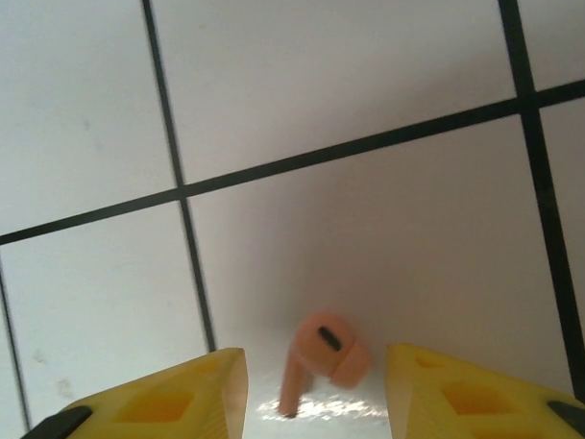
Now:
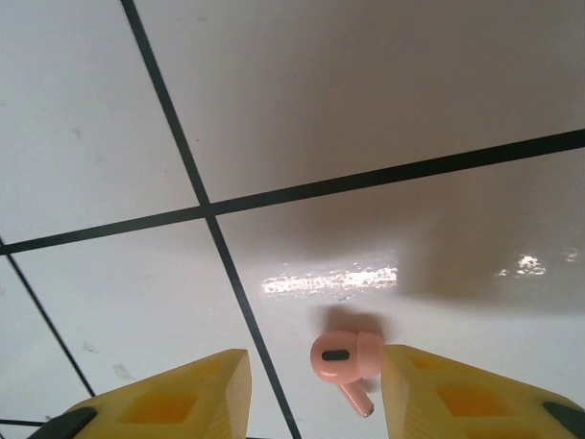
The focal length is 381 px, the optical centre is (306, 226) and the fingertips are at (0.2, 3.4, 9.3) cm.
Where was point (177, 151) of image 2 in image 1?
[165, 136]
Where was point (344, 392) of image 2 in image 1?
[279, 393]
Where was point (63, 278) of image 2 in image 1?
[36, 272]
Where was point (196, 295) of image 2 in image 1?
[156, 288]
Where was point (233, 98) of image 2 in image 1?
[219, 86]
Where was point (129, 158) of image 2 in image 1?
[123, 146]
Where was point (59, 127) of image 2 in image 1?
[72, 120]
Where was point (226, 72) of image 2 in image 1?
[215, 65]
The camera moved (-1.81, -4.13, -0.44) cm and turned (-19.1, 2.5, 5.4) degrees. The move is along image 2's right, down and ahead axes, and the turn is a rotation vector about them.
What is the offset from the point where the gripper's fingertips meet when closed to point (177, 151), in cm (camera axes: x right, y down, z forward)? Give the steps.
Same point in image 1: (165, 136)
Lens distortion: small
Corrected for the turn = (165, 136) rotated by (19.1, -2.5, -5.4) degrees = (107, -1)
Parallax in y = -1 - 151 = -152 px
Pixels from centre = -1 - 226 = -227 px
Depth = (focal length · move down - pixels from centre · move ahead) / parallax = (381 · (-4.13) - (-227) · (-0.44)) / (-152) = (-1573.53 - 99.88) / (-152) = -1673.41 / (-152) = 11.0 cm
Right of the camera = (x - centre x) · depth / focal length = (177 - 306) · 11.0 / 381 = -3.7 cm
Down from the camera = (y - centre y) · depth / focal length = (151 - 226) · 11.0 / 381 = -2.2 cm
From the fingertips = (right, down, depth) - fingertips = (-3.7, -2.2, 11.0) - (0.2, 3.4, 9.3) = (-3.9, -5.6, 1.7) cm
Would closing now pinch that exact spot? no
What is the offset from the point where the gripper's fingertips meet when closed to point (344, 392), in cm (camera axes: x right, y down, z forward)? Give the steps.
Same point in image 1: (279, 393)
Lens distortion: small
Corrected for the turn = (279, 393) rotated by (19.1, -2.5, -5.4) degrees = (274, 259)
Parallax in y = 259 - 392 = -133 px
Pixels from centre = 259 - 226 = 33 px
Depth = (focal length · move down - pixels from centre · move ahead) / parallax = (381 · (-4.13) - 33 · (-0.44)) / (-133) = (-1573.53 - (-14.52)) / (-133) = -1559.01 / (-133) = 11.7 cm
Right of the camera = (x - centre x) · depth / focal length = (344 - 306) · 11.7 / 381 = 1.2 cm
Down from the camera = (y - centre y) · depth / focal length = (392 - 226) · 11.7 / 381 = 5.1 cm
From the fingertips = (right, down, depth) - fingertips = (1.2, 5.1, 11.7) - (0.2, 3.4, 9.3) = (1.0, 1.7, 2.4) cm
Would closing now pinch that exact spot? no
